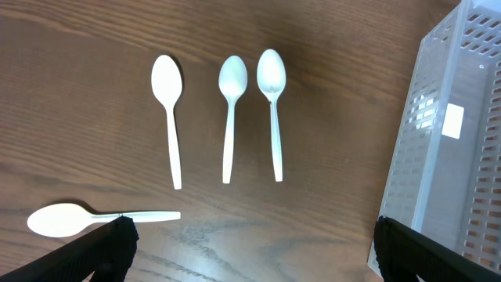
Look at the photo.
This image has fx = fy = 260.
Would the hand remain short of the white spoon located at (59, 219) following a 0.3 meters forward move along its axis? No.
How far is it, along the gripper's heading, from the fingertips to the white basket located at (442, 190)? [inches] 7.6 inches.
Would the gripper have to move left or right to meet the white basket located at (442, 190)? Right.
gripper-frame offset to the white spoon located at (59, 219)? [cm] 22.9 centimeters to the left, 14.3 centimeters down, 15.6 centimeters forward.
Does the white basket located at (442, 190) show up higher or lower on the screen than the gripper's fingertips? Higher.
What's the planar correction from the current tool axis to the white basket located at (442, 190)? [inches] 9.6 inches to the right, 5.0 inches down.
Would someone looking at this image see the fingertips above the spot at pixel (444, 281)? Yes.
